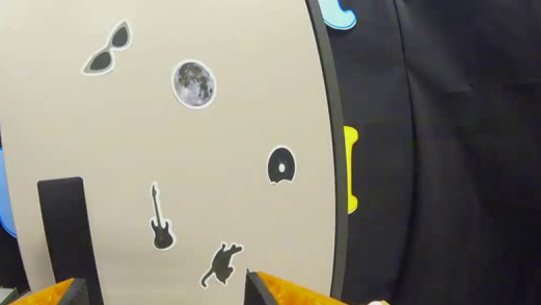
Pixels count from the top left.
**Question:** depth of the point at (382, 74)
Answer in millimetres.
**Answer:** around 1078 mm

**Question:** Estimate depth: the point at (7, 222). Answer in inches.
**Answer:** around 26.6 in

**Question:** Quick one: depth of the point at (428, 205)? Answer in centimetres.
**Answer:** around 109.5 cm

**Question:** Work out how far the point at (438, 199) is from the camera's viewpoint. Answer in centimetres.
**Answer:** around 106.2 cm

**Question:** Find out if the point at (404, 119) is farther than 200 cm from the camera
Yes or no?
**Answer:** no

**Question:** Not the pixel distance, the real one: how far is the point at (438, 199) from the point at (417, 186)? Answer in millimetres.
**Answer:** around 97 mm

